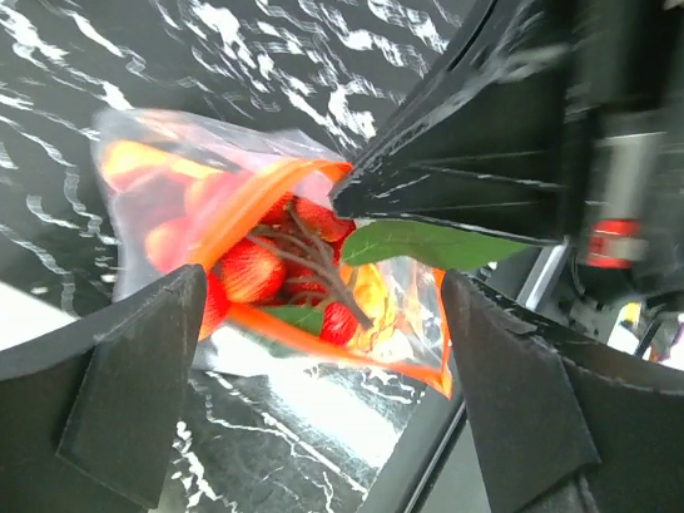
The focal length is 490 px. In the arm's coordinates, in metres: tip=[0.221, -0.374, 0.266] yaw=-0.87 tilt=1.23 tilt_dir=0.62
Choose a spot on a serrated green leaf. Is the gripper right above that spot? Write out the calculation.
Serrated green leaf: at (444, 248)
Spot straight below the gripper: (252, 349)
Offset right in the image ≈ 0.050 m
Offset up in the image ≈ 0.019 m
Image right, in the arm's axes = (cos(yaw), sin(yaw)) = (cos(-0.87), sin(-0.87)) = (0.645, -0.764)
Image up, in the arm's axes = (-sin(yaw), cos(yaw)) = (0.764, 0.645)
Move = offset right * image right + offset up * image up = 0.050 * (0.645, -0.764) + 0.019 * (0.764, 0.645) = (0.047, -0.026) m
New position = tip + move = (0.221, -0.374) + (0.047, -0.026) = (0.268, -0.400) m
Distance to move = sqrt(0.047^2 + (-0.026)^2) = 0.054 m
Lined up (within 0.02 m)? 0.054 >= 0.02, so no
